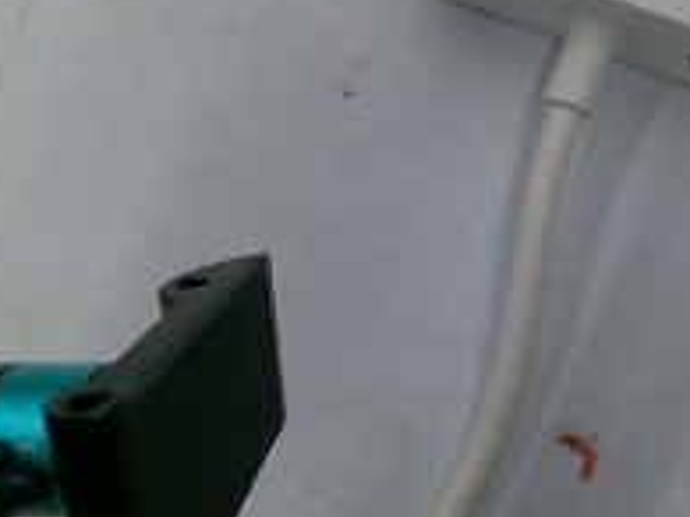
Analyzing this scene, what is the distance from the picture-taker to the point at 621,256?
15.7 cm

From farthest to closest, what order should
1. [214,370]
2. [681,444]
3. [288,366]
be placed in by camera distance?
[288,366], [681,444], [214,370]

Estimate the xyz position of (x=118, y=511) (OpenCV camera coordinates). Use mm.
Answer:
(-20, 23, 75)

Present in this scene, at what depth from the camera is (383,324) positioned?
168 mm

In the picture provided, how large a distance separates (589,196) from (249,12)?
86mm

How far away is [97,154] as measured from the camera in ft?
0.611

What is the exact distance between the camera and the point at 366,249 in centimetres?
17.0

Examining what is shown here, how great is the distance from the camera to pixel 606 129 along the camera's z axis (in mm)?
160

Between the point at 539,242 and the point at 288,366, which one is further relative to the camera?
the point at 288,366

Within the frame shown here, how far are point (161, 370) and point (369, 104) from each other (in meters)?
0.104

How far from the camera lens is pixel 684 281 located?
154mm

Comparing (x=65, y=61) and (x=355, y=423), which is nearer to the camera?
(x=355, y=423)

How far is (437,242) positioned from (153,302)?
64 millimetres

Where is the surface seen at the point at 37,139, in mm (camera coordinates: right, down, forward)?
(-67, -26, 190)

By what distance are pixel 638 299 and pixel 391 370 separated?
0.182 feet

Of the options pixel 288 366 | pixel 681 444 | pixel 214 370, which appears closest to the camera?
pixel 214 370

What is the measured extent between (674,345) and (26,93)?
0.506 feet

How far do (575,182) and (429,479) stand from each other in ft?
0.234

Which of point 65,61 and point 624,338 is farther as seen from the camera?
point 65,61

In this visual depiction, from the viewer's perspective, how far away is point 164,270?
0.593 ft

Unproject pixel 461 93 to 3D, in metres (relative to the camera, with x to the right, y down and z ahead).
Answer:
(0.026, -0.036, 0.168)

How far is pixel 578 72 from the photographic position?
14.5 cm

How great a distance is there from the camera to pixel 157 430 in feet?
0.260
